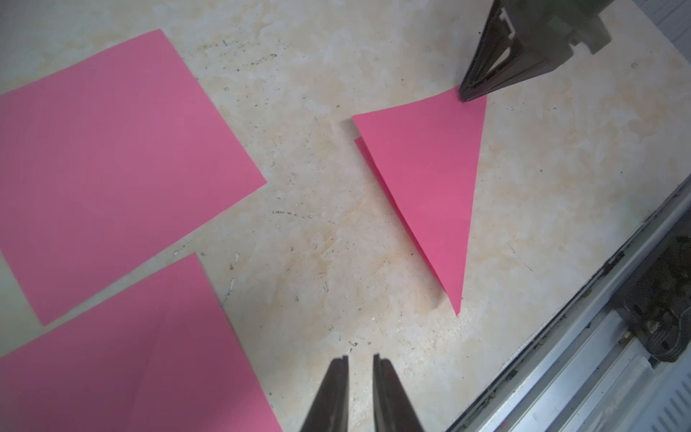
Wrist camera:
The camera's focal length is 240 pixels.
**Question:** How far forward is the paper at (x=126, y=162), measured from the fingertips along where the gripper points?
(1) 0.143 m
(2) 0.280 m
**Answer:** 1

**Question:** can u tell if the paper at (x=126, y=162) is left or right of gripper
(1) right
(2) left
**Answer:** 2

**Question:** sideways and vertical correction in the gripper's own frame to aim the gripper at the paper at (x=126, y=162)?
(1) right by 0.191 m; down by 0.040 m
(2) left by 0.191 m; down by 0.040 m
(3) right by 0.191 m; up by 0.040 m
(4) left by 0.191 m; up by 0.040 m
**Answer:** 4

